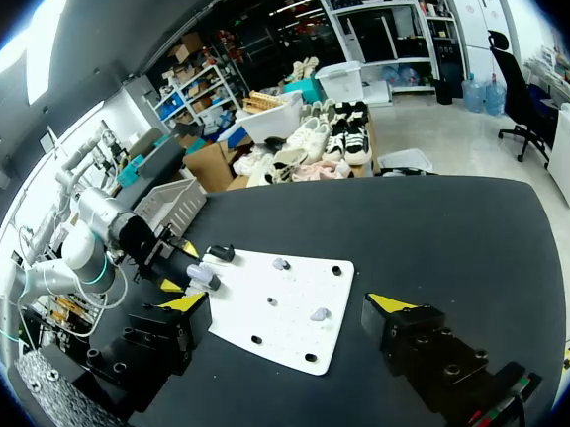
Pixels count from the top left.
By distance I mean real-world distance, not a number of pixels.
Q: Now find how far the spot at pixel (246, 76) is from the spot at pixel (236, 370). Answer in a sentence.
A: The actual distance between the spot at pixel (236, 370) and the spot at pixel (246, 76) is close to 156 inches.
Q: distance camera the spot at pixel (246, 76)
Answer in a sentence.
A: The spot at pixel (246, 76) appears at a camera distance of 122 inches.
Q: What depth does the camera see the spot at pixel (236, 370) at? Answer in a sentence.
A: From the viewpoint of this photo, the spot at pixel (236, 370) is 9 inches away.
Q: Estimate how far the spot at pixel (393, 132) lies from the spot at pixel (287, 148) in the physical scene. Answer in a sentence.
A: The distance from the spot at pixel (287, 148) to the spot at pixel (393, 132) is 57 inches.
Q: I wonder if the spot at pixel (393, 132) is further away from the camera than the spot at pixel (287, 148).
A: yes
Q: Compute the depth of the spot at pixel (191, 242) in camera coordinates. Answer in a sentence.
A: The scene depth at the spot at pixel (191, 242) is 19 inches.
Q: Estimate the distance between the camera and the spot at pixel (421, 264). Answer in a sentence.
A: Along the camera's viewing axis, the spot at pixel (421, 264) is 9 inches out.
